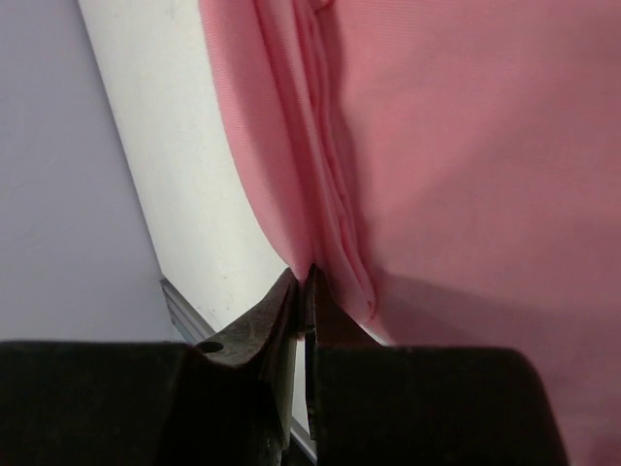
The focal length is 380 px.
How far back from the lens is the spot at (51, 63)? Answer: 43.0 centimeters
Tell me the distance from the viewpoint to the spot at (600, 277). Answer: 7.3 centimeters
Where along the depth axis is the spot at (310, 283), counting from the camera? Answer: 12.6 centimeters
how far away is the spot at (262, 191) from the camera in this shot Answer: 13.2 centimeters
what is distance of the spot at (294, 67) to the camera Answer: 11.9 centimeters
